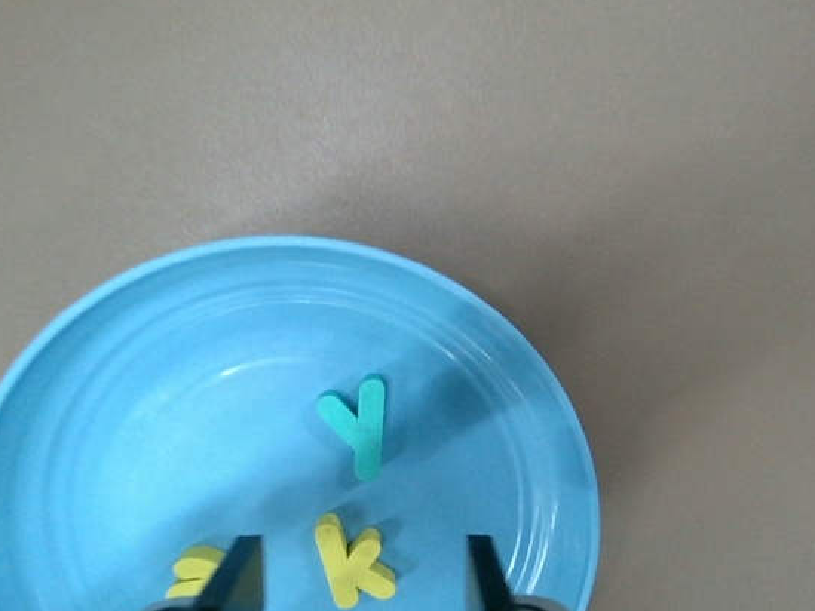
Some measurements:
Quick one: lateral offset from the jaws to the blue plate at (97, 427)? Roughly 3.4 inches left.
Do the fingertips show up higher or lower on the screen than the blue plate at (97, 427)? In the image, the fingertips appear lower than the blue plate at (97, 427).
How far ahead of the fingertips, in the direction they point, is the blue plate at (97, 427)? Close to 0.9 inches.
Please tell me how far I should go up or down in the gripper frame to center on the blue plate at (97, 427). You'd move 1.3 inches up.
